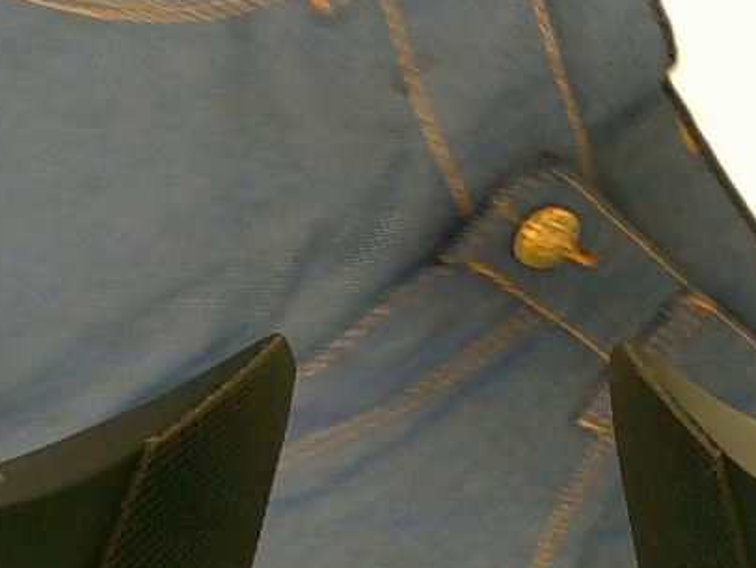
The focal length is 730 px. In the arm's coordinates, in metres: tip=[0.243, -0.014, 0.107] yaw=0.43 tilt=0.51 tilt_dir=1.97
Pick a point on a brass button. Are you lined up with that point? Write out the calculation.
Brass button: pixel (546, 239)
Spot straight below the gripper: (455, 217)
Error right in the image ≈ 0.029 m
Error up in the image ≈ -0.006 m
Image right, in the arm's axes = (cos(yaw), sin(yaw)) = (cos(0.43), sin(0.43)) = (0.909, 0.417)
Image up, in the arm's axes = (-sin(yaw), cos(yaw)) = (-0.417, 0.909)
Move = error right × image right + error up × image up = 0.029 × (0.909, 0.417) + (-0.006) × (-0.417, 0.909) = (0.029, 0.007) m
Goal = tip + move = (0.243, -0.014) + (0.029, 0.007) = (0.272, -0.007) m
Distance to move = √(0.029² + 0.007²) = 0.030 m
Lined up (within 0.02 m)? 0.030 ≥ 0.02, so no
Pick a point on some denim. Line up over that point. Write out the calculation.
Denim: pixel (153, 179)
Spot straight below the gripper: (455, 217)
Error right in the image ≈ -0.095 m
Error up in the image ≈ 0.013 m
Image right, in the arm's axes = (cos(yaw), sin(yaw)) = (cos(0.43), sin(0.43)) = (0.909, 0.417)
Image up, in the arm's axes = (-sin(yaw), cos(yaw)) = (-0.417, 0.909)
Move = error right × image right + error up × image up = -0.095 × (0.909, 0.417) + 0.013 × (-0.417, 0.909) = (-0.092, -0.028) m
Goal = tip + move = (0.243, -0.014) + (-0.092, -0.028) = (0.151, -0.042) m
Distance to move = √((-0.092)² + (-0.028)²) = 0.096 m
Lined up before moving (within 0.02 m)? 0.096 ≥ 0.02, so no
